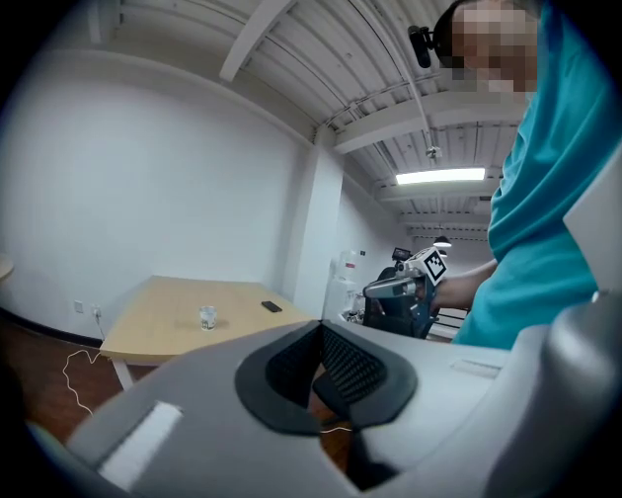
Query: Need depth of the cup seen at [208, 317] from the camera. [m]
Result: Roughly 0.496 meters.
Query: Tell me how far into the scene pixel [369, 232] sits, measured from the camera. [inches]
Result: Estimated at 124.1 inches.
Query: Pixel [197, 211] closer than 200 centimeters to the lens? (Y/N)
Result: Y
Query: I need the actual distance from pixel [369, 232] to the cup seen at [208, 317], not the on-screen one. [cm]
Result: 322.0 centimeters
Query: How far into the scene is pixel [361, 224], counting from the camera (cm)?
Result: Depth: 288.9 centimeters.
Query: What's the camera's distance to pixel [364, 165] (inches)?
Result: Its depth is about 100.0 inches.
